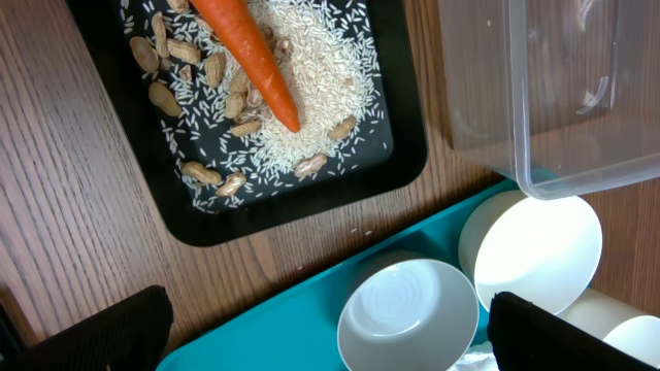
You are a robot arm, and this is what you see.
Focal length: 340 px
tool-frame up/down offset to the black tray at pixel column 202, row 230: 2.5 inches down.
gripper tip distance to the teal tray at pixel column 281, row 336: 9.2 inches.
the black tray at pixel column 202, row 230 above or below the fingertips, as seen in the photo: Above.
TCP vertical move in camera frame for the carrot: Up.
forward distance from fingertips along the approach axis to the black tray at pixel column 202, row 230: 5.2 inches.
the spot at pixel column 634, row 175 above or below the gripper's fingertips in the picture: Above.
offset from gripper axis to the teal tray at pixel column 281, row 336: 1.8 inches to the left / 7.2 inches down.
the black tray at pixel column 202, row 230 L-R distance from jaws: 3.6 inches to the left.
